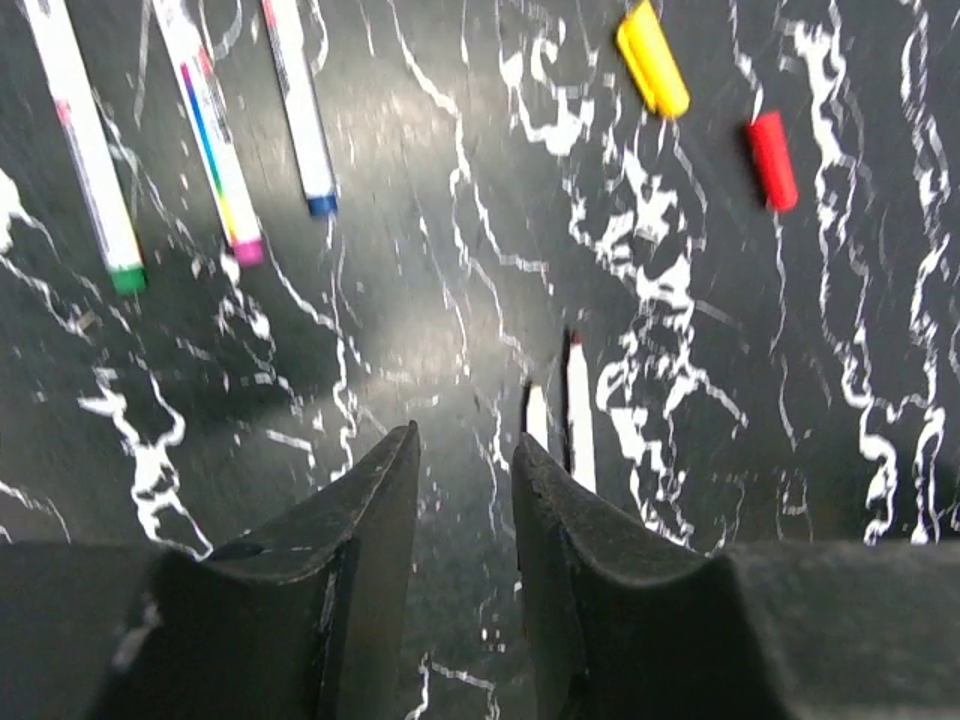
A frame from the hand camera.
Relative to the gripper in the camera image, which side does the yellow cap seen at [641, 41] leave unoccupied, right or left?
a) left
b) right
a) left

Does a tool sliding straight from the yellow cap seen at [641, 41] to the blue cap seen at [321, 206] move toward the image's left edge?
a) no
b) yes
b) yes

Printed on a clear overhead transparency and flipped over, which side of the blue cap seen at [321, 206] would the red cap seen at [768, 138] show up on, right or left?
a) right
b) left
b) left

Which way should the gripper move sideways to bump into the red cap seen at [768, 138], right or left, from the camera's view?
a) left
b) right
b) right

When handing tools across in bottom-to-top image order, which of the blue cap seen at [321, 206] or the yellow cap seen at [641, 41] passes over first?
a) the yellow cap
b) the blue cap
b) the blue cap

